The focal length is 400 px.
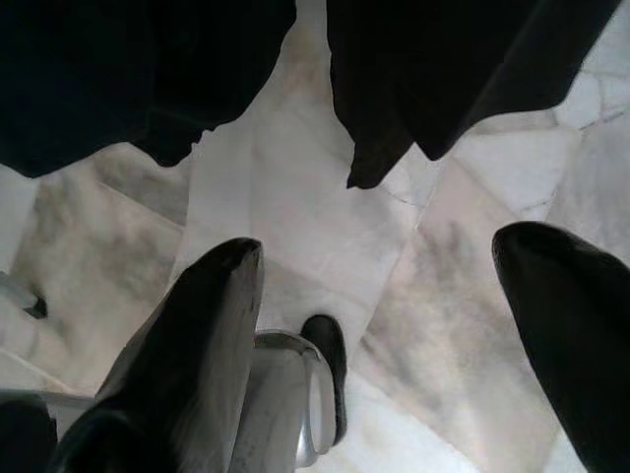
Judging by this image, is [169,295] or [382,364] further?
[382,364]

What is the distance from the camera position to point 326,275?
2.078 ft

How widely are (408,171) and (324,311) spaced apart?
0.847 feet

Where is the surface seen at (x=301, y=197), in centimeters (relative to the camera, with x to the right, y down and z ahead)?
(-2.1, -5.8, 65.0)

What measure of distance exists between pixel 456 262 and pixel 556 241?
558 mm

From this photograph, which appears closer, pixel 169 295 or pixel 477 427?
pixel 169 295

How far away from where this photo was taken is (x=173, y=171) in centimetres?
68.9

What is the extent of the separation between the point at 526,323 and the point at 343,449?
0.61 metres

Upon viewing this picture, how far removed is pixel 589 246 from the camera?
7.6 centimetres

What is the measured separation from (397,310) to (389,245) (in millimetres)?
101

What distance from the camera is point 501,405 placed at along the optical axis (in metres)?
0.58

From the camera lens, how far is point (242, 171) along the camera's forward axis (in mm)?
669

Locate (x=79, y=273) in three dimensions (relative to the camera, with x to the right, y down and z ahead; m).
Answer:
(-0.414, 0.071, 0.699)

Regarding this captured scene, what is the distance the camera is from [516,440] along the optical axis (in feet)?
1.90

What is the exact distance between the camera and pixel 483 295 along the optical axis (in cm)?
60.1

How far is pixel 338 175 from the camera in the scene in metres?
0.65

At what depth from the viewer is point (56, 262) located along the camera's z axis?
0.71 m

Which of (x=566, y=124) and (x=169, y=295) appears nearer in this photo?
(x=169, y=295)

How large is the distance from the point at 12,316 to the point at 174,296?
83.5 cm

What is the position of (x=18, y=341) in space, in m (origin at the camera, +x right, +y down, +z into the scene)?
(-0.524, 0.192, 0.702)

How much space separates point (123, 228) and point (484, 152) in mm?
618
